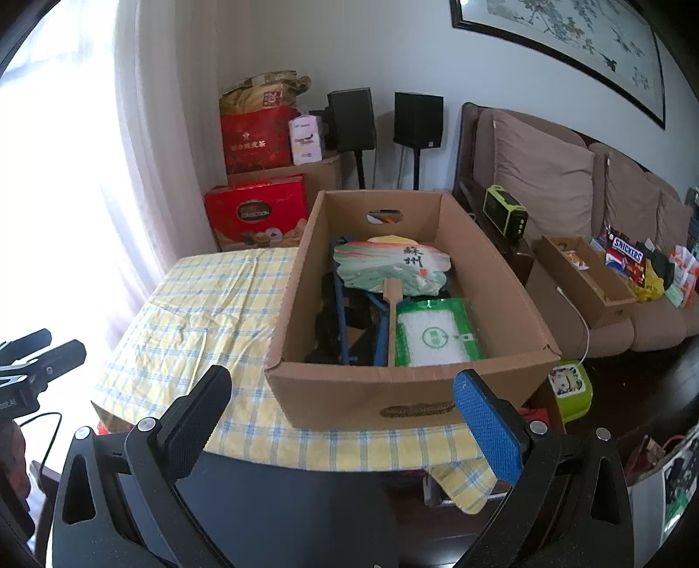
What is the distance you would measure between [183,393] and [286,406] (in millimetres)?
174

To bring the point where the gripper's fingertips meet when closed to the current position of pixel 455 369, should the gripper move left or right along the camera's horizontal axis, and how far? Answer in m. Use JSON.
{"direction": "right", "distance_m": 0.079}

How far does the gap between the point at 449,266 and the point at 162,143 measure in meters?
0.69

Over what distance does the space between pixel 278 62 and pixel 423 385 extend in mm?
1226

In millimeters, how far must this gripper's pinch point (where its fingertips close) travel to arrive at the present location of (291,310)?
111

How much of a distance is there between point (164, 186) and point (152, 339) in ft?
1.33

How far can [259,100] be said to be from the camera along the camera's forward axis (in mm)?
666

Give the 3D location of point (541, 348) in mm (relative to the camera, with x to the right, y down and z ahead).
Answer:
(174, 50, 184)

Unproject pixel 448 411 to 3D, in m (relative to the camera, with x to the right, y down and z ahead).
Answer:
(0.097, 0.110, 0.214)

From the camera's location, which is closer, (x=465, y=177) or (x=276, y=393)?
(x=276, y=393)

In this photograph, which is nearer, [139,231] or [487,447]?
[487,447]

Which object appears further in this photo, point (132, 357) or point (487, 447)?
point (132, 357)

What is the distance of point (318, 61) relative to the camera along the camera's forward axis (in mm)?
806

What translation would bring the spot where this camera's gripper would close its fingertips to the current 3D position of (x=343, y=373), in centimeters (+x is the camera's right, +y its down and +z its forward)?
(0.0, 2.0, 4.9)

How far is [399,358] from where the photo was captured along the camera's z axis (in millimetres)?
292

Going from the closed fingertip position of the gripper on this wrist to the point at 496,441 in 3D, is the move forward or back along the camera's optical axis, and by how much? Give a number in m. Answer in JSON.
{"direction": "back", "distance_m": 0.066}

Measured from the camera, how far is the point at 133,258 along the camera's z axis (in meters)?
0.50

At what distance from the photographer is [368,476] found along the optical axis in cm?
22.3

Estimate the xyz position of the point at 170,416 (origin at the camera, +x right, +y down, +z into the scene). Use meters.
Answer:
(-0.053, 0.039, 0.064)

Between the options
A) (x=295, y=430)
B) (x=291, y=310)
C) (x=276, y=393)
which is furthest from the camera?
(x=295, y=430)

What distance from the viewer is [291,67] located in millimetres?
816

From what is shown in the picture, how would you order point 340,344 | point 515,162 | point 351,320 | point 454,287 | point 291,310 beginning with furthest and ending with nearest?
point 515,162 → point 454,287 → point 351,320 → point 340,344 → point 291,310

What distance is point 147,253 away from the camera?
1.686 ft

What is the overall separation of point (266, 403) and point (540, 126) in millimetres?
1274

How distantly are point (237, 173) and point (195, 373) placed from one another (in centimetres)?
71.5

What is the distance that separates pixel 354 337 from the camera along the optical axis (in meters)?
0.34

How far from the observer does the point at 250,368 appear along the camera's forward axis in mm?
317
